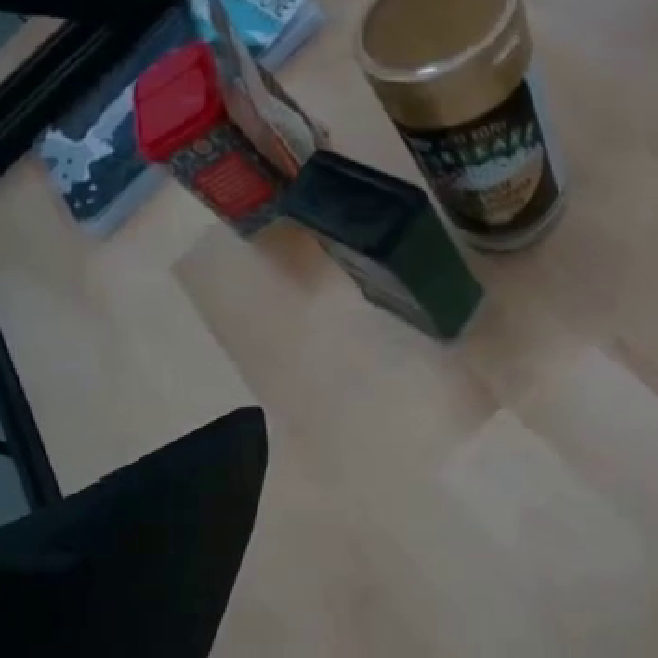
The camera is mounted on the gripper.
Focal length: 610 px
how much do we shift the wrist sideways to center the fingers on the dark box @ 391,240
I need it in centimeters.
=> left by 1.7 cm
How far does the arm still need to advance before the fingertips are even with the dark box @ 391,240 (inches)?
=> 4.5 in
